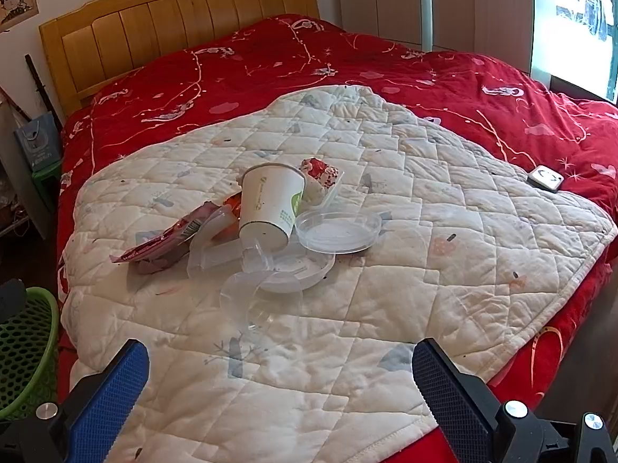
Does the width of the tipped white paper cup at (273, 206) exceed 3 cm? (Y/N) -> Y
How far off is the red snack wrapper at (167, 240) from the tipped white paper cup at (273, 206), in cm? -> The red snack wrapper at (167, 240) lies at a distance from the tipped white paper cup at (273, 206) of about 11.5 cm.
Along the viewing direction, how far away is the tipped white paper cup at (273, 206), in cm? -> Measured from the camera, the tipped white paper cup at (273, 206) is 32.8 cm away.
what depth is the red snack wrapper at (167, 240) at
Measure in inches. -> The red snack wrapper at (167, 240) lies at roughly 12.8 in from the camera.
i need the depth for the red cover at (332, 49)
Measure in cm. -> The depth of the red cover at (332, 49) is 137.9 cm.
